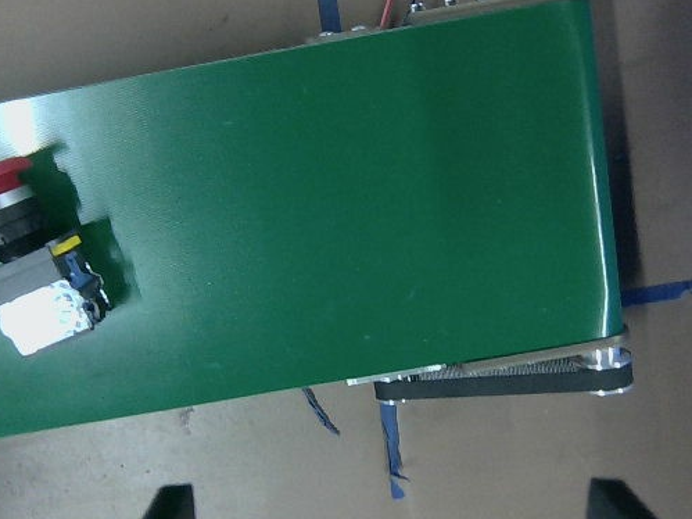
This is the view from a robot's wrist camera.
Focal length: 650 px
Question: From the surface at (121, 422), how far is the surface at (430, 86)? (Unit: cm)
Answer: 25.9 centimeters

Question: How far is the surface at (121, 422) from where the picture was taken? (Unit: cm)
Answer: 37.8 centimeters

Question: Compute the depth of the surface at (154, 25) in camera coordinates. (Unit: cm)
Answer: 33.7 centimeters

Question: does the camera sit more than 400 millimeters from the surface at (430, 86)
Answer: nope

